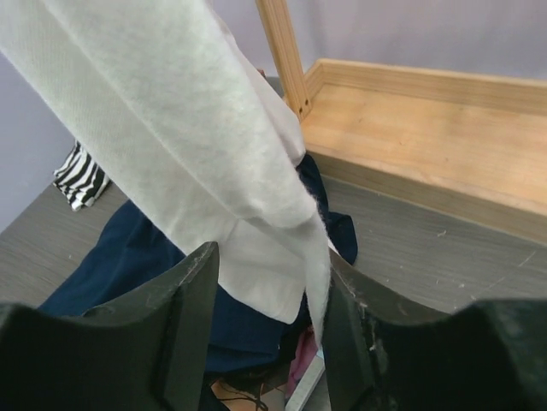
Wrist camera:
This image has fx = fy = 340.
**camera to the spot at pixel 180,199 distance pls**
16.8 centimetres

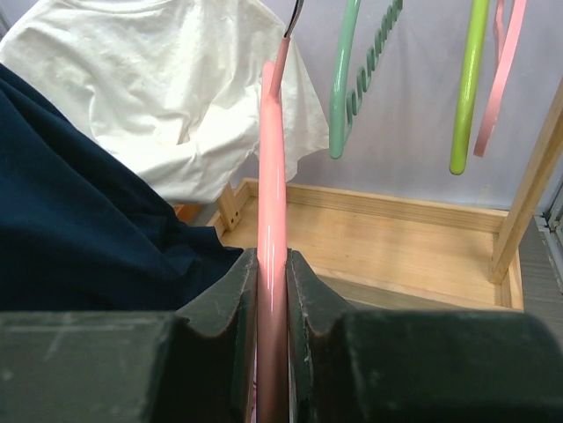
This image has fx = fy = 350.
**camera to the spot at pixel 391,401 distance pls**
2.9 centimetres

